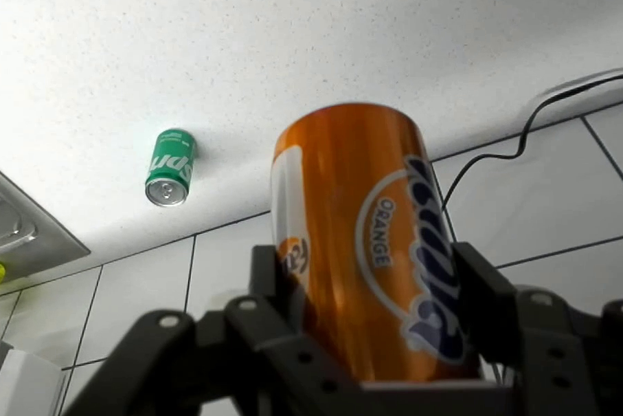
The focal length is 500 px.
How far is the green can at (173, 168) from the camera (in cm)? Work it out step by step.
True span ~ 5.3 cm
Endpoints: (150, 164), (191, 171)
Span in pixels = sqrt((191 - 150)**2 + (171 - 164)**2) = 42 px
Depth = focal length * true span / span in pixels = 500 * 5.3 / 42 = 63.1 cm
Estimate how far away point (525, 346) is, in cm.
10.0
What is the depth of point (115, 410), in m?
0.09
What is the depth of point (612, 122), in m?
0.63
